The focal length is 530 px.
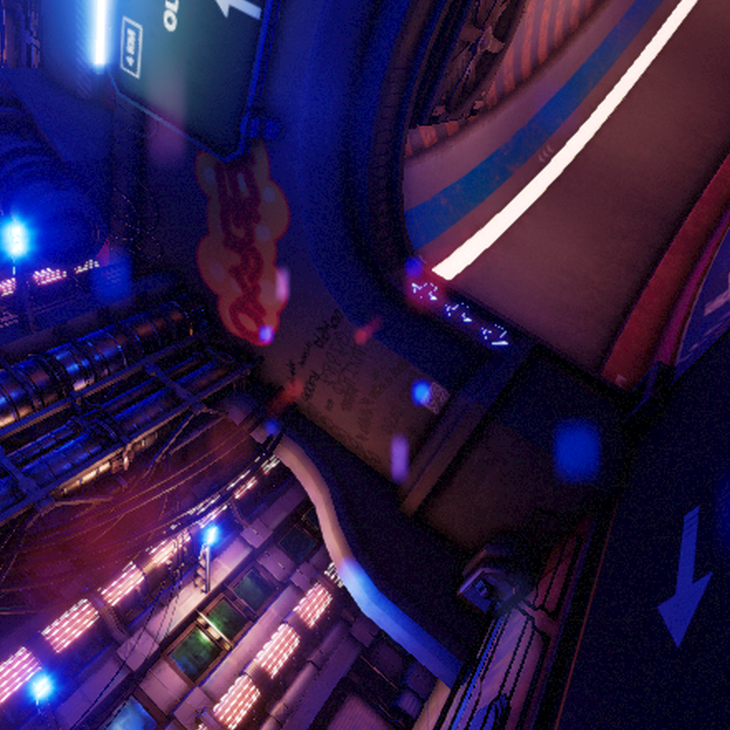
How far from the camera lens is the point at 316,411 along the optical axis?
727 inches

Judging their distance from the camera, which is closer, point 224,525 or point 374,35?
point 374,35

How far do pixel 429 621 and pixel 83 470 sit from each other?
10024 mm

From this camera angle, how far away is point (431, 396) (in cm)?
1568

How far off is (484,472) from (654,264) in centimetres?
1640

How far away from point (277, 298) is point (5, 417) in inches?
332

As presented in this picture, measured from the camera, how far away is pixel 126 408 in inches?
650

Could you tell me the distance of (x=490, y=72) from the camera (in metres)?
21.0

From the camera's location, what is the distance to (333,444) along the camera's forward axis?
60.2 ft

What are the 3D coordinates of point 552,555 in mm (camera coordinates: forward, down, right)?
(14529, 5063, 4933)

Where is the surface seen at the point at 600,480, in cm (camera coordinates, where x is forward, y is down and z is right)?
(1381, 291, 588)

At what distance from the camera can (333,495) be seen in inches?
649

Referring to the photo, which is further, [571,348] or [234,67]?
[571,348]

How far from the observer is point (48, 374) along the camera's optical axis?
573 inches

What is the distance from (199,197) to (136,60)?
421cm

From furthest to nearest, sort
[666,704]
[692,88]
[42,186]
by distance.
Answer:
1. [692,88]
2. [42,186]
3. [666,704]

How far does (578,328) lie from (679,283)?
6350 mm

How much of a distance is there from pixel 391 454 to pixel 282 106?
10.9m

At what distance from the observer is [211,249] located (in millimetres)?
17839

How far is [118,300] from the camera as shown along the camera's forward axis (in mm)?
17140

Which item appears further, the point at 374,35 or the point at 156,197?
the point at 156,197

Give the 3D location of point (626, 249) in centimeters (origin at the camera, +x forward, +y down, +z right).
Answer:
(2592, -552, 1231)

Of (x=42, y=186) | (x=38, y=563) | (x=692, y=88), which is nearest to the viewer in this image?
(x=38, y=563)
